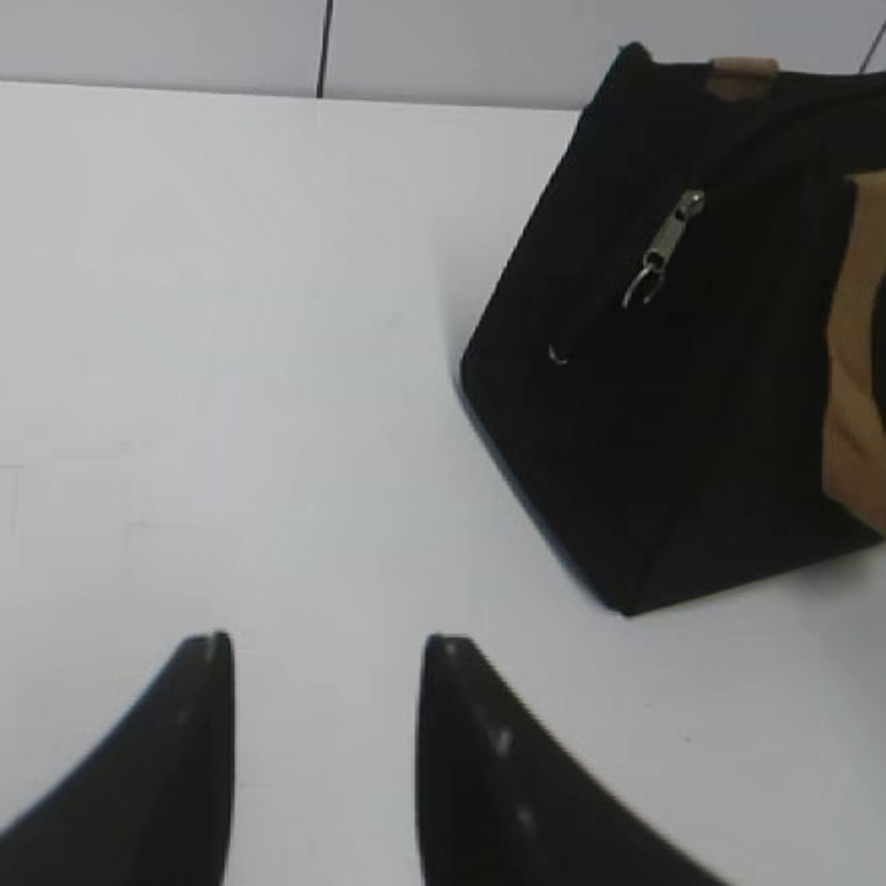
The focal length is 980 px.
[request] what is distance of the black bag near column 704, row 363 to the camera
Tell me briefly.
[reply] 353 millimetres.
[request] Tell me the sideways offset of the black bag near column 704, row 363 relative to the end effector. Tell me briefly.
[reply] Should be 136 millimetres right.
